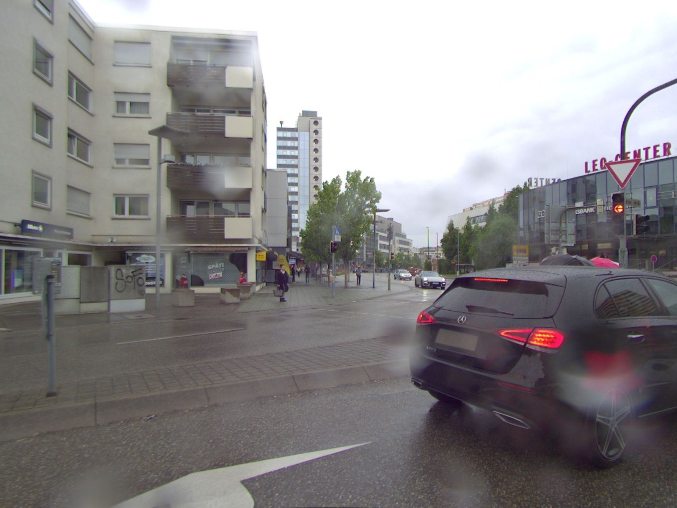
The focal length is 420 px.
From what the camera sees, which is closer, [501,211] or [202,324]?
[202,324]

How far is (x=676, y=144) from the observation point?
10.6 meters

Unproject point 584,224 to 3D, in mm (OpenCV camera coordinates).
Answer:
(6882, -800, 11768)

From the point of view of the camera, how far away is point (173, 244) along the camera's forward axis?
23.6 metres

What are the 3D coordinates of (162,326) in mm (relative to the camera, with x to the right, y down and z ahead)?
(-9822, 3884, 23040)

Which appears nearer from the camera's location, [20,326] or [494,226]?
[20,326]

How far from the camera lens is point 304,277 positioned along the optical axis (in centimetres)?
4089

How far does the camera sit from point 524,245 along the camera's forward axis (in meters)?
62.3

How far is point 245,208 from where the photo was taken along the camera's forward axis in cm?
2579

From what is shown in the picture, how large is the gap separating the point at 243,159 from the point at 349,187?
462 inches

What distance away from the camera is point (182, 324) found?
49.4 ft

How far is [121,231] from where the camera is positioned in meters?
23.1

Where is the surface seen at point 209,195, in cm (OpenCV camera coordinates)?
(-783, -339, 2518)

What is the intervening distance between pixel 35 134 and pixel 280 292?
1246cm

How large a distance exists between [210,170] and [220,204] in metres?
6.86

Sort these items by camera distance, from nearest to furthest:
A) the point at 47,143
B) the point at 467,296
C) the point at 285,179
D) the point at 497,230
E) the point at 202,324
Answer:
1. the point at 467,296
2. the point at 47,143
3. the point at 202,324
4. the point at 285,179
5. the point at 497,230

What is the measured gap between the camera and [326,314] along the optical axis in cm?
1184

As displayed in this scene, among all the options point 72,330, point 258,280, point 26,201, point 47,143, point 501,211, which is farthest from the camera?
point 501,211

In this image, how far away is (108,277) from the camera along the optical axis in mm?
13454

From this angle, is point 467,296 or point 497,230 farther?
point 497,230

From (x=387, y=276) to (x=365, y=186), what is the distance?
6.82 meters

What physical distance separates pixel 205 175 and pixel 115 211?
5.27m

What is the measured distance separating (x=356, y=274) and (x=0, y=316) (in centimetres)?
3065
